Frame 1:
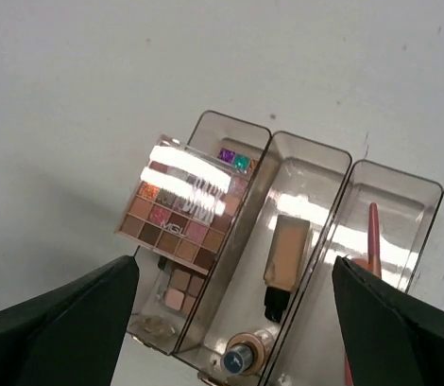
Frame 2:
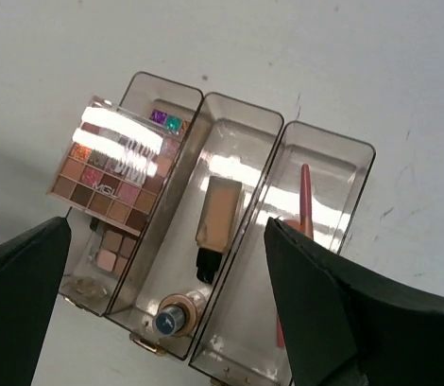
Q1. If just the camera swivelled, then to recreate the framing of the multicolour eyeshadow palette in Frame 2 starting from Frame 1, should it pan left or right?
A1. right

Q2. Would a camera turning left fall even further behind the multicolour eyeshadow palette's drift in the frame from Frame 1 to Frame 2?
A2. no

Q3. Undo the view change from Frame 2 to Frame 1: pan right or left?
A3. right

